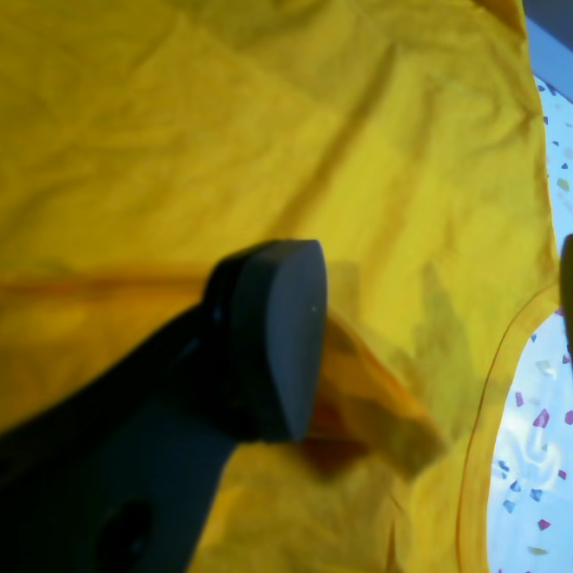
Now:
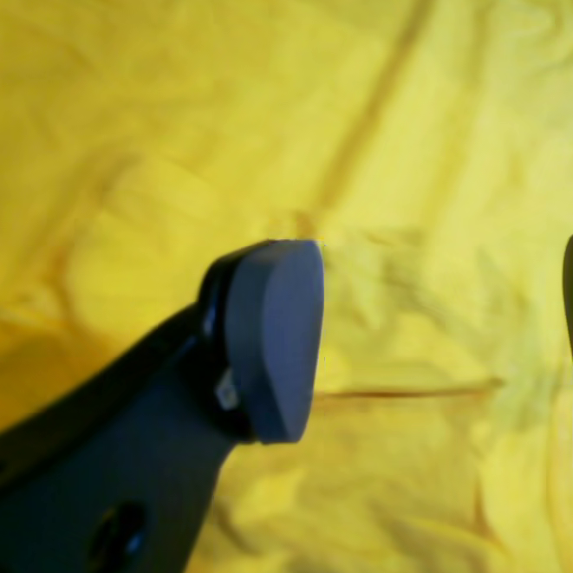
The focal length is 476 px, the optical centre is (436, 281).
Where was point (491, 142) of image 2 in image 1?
[428, 211]
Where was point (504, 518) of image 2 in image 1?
[415, 564]
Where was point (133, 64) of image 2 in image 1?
[93, 113]
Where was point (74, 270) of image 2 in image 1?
[10, 307]
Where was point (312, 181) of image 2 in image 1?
[258, 235]
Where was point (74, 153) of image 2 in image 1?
[23, 192]
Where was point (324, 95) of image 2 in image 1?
[277, 157]
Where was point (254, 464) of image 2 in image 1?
hidden
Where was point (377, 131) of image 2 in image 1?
[324, 193]
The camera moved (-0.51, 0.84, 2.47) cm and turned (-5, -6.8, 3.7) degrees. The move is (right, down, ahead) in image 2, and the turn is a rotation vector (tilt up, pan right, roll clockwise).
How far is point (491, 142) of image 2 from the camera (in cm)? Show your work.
Same point in image 1: (428, 211)
Lens distortion: small
Corrected for the turn = (428, 211) rotated by (5, 6.8, -3.7) degrees = (479, 166)
Disparity in y = 166 − 142 = 24 px
Pixels from centre = 166 − 281 = -115 px
Depth = (focal length × move down − pixels from centre × move ahead) ÷ disparity = (476 × 0.84 − (-115) × 2.47) ÷ 24 = (399.84 − (-284.05)) ÷ 24 = 683.89 ÷ 24 = 28.5 cm
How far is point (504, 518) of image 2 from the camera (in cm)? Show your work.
Same point in image 1: (415, 564)
Lens distortion: small
Corrected for the turn = (415, 564) rotated by (5, 6.8, -3.7) degrees = (488, 510)
Disparity in x = 488 − 504 = -16 px
Pixels from centre = 488 − 436 = 52 px
Depth = (focal length × move right − pixels from centre × move ahead) ÷ disparity = (476 × (-0.51) − 52 × 2.47) ÷ (-16) = (-242.76 − 128.44) ÷ (-16) = -371.2 ÷ (-16) = 23.2 cm
